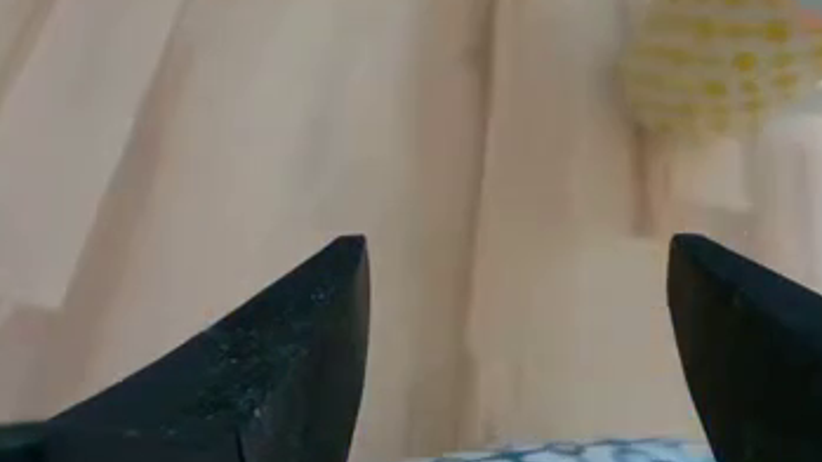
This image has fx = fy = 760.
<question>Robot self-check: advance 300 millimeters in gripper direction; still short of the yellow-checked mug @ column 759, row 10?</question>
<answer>no</answer>
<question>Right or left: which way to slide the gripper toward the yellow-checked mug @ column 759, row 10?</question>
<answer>Right, no doubt.</answer>
